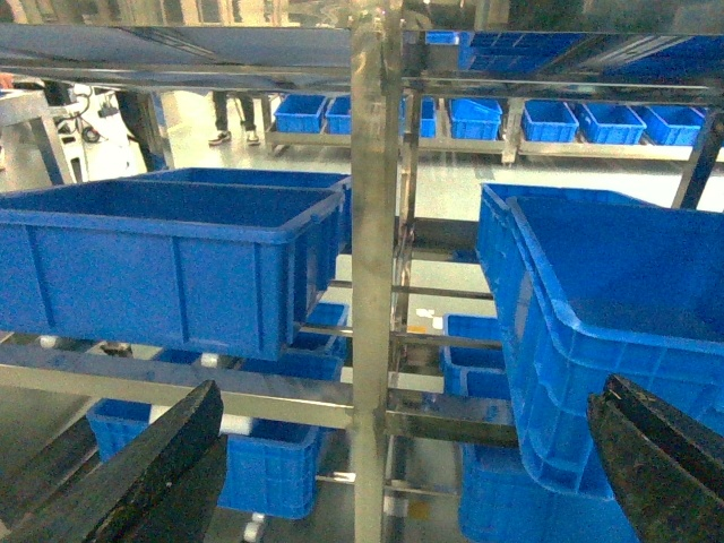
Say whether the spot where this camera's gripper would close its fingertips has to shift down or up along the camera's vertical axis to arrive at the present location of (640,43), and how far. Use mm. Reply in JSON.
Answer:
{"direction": "up", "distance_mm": 229}

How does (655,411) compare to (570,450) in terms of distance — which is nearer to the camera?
(655,411)

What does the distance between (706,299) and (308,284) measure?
1.992 ft

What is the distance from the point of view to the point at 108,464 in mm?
76

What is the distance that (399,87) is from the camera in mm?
349

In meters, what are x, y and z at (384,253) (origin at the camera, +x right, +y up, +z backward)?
(0.010, 0.028, -0.415)

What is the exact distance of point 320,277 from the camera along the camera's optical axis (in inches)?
29.86

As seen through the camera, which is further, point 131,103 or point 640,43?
point 131,103

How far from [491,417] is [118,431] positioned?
0.689 m

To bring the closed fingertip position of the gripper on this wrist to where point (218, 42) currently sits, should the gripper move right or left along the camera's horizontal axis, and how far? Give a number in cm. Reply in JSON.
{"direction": "left", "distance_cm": 15.7}

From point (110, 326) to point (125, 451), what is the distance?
1.971ft

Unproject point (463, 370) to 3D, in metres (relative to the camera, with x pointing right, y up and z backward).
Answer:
(0.207, -0.197, -1.044)

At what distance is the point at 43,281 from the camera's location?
1.922 ft

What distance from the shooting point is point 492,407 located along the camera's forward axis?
1.734ft

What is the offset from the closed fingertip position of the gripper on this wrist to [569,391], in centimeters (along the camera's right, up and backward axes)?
(14.8, -6.3, -26.2)

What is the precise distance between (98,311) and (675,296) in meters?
0.857

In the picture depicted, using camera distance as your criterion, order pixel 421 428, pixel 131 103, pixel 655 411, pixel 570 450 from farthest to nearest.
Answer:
1. pixel 131 103
2. pixel 421 428
3. pixel 570 450
4. pixel 655 411

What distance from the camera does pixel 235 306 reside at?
0.557 meters

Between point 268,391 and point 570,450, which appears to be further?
point 268,391

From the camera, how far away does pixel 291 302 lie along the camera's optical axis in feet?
1.913

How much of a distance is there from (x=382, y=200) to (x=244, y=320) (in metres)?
0.267

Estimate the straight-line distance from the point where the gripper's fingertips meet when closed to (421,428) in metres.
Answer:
0.451

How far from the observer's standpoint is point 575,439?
37.9cm

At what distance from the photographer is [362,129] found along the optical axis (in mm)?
362

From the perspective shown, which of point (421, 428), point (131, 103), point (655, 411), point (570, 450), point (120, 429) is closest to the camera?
point (655, 411)

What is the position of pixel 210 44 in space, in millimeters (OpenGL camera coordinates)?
(-159, 237, -445)

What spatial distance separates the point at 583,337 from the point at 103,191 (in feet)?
2.908
